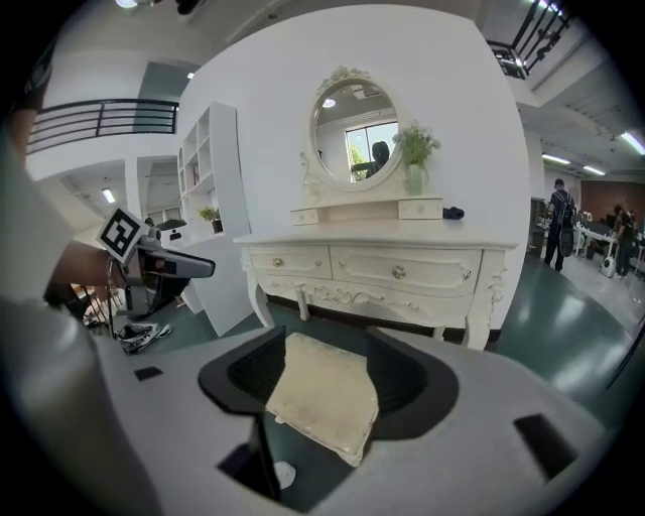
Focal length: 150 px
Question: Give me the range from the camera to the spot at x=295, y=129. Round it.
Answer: The camera is 75 cm from the spot at x=295, y=129.

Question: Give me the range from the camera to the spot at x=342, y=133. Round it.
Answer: The camera is 67 cm from the spot at x=342, y=133.

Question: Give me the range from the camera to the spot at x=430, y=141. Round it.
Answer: The camera is 43 cm from the spot at x=430, y=141.

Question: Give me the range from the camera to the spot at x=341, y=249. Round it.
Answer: The camera is 43 cm from the spot at x=341, y=249.

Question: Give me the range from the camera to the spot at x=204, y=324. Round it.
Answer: The camera is 113 cm from the spot at x=204, y=324.

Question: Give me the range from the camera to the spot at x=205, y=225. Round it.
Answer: The camera is 136 cm from the spot at x=205, y=225.

